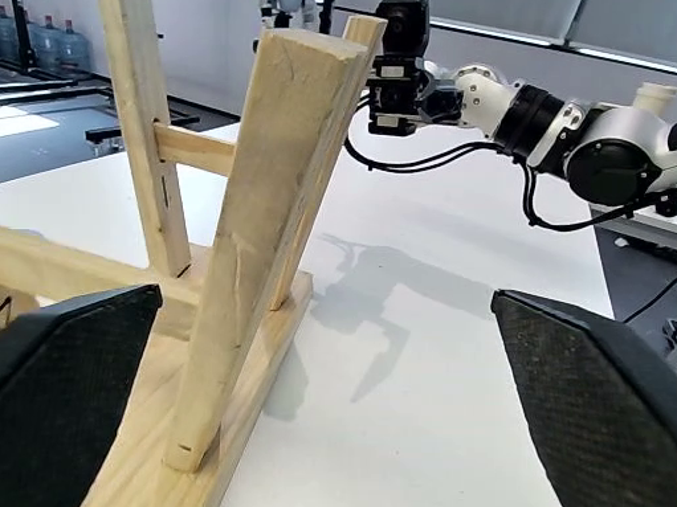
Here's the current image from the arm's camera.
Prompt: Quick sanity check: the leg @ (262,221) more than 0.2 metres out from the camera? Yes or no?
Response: no

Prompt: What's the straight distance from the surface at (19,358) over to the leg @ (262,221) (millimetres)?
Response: 68

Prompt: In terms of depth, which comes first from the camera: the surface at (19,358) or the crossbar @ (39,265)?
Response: surface at (19,358)

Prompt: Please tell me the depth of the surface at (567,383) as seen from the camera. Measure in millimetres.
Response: 69

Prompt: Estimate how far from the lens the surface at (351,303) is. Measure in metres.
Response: 0.396

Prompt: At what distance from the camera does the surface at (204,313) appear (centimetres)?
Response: 14.2

